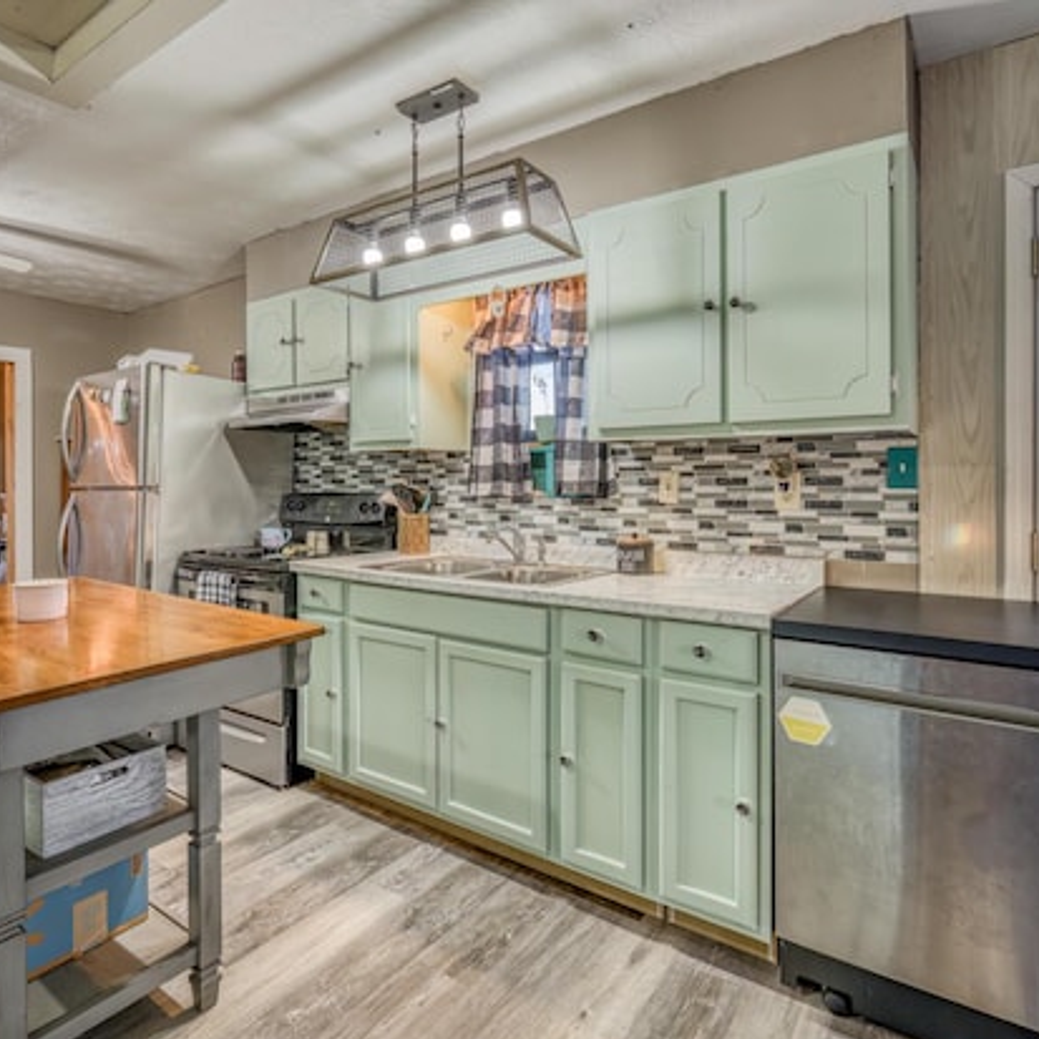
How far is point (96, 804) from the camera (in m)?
1.495
